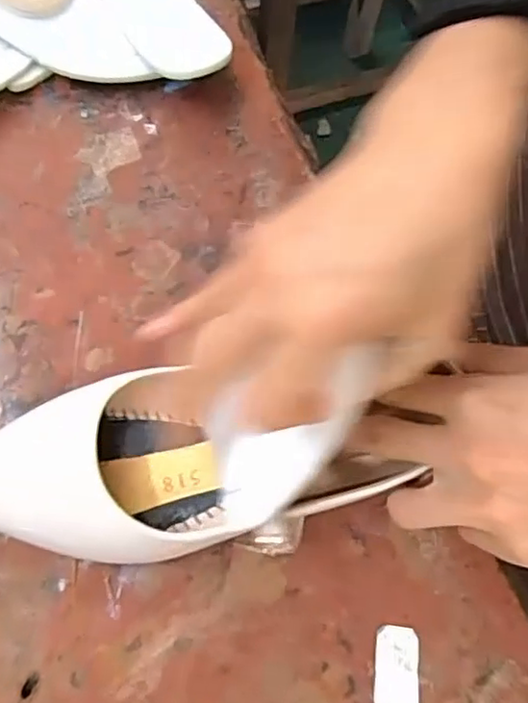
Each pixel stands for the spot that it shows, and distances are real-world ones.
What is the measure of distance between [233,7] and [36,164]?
0.184 meters

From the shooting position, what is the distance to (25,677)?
312 mm

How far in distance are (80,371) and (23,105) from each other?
0.190 metres

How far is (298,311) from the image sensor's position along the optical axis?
198 millimetres

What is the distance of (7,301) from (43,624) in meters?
0.177

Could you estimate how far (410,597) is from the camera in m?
0.332

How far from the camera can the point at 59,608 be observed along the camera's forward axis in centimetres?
32.1

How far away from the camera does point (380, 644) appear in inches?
12.83

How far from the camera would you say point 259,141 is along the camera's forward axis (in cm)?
38.1

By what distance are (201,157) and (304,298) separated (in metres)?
0.219

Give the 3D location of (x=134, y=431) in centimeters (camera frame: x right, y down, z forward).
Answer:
(-7.3, 4.2, 33.8)

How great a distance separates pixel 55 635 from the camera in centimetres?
31.7

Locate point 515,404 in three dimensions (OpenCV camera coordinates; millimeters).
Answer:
(97, 18, 250)

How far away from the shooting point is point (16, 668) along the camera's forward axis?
31.3 cm

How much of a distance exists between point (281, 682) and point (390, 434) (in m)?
0.138

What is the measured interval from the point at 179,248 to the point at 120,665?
0.225m

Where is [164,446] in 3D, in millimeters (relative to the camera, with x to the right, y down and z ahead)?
(-55, 50, 336)

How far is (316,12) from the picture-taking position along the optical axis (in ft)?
3.485
